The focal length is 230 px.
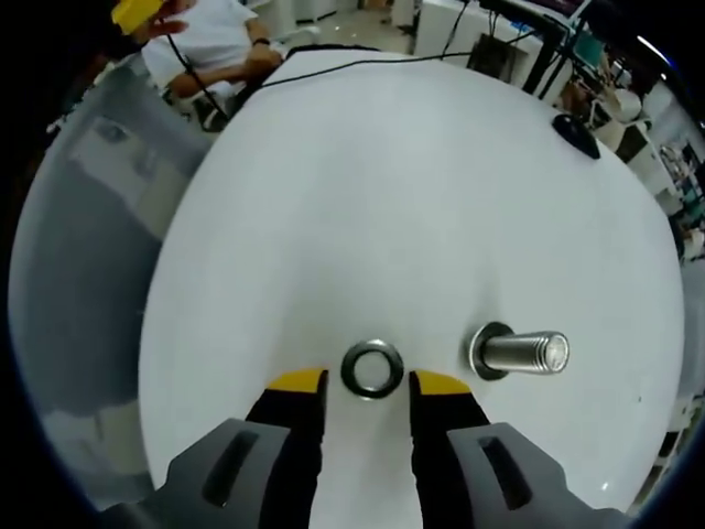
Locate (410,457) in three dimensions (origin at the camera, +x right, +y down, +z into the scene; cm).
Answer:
(3.1, 11.5, 10.6)

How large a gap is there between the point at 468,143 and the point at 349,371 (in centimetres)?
20.8

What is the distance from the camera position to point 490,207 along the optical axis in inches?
6.07

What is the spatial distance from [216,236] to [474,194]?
196 millimetres

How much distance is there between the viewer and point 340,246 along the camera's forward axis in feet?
0.47

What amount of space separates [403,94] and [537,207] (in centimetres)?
17.7

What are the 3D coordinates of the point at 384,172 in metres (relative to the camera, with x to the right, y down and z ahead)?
(0.018, -0.072, 0.162)

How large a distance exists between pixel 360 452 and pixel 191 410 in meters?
0.12

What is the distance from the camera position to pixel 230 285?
138 mm

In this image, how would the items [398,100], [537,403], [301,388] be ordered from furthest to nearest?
[398,100] → [537,403] → [301,388]

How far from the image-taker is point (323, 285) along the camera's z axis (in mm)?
138

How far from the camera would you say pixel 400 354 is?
0.413 ft

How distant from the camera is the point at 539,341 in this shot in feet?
0.23

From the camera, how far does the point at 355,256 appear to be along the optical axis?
14.3 centimetres

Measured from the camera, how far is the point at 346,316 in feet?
0.43

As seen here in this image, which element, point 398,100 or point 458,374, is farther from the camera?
point 398,100

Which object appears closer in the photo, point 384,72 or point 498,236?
point 498,236
